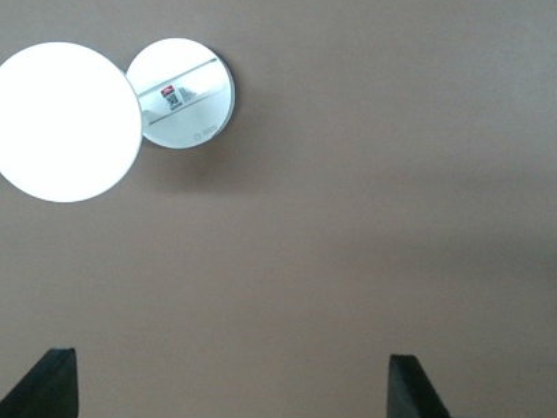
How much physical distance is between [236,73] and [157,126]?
0.350 feet

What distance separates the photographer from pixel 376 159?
60.1cm

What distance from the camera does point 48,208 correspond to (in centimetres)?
62.4

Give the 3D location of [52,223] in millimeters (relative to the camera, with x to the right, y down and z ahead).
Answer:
(-271, 17, 627)

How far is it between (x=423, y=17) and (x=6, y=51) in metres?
0.471

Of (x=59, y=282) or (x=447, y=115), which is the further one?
(x=59, y=282)

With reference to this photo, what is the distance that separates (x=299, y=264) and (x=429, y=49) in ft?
0.926

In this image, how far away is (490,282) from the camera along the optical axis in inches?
24.61

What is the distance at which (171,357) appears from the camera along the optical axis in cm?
65.5

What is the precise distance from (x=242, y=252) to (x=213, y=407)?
8.03 inches

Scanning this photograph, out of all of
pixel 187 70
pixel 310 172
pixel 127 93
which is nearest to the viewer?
pixel 127 93

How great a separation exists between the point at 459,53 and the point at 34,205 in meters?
0.519

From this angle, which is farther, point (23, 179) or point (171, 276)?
point (171, 276)

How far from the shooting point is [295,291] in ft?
2.080

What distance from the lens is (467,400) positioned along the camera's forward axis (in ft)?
2.145

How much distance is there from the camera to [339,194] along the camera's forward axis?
2.002 feet

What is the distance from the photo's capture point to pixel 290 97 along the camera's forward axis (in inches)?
23.25

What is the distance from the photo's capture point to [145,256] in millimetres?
632

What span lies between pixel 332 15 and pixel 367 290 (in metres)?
0.316

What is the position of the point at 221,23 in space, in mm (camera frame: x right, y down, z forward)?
(-63, -205, 576)

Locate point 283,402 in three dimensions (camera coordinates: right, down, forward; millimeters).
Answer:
(6, 237, 662)

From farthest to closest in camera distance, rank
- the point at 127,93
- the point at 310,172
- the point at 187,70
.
the point at 310,172 → the point at 187,70 → the point at 127,93
